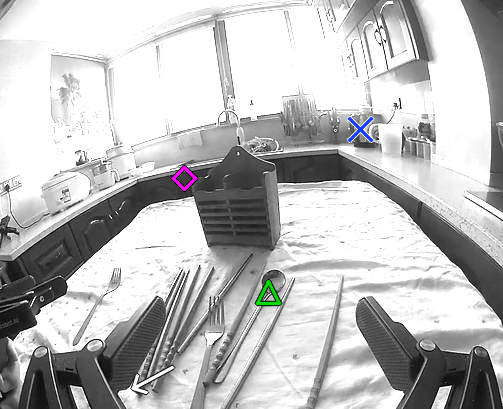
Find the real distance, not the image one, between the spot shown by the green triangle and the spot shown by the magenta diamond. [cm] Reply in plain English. 134.4cm or so.
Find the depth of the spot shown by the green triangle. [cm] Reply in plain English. Roughly 29.2cm.
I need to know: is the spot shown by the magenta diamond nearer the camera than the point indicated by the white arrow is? No.
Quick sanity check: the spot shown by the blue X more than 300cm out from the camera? No.
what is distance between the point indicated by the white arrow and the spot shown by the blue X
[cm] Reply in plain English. Somewhere around 156.9cm.
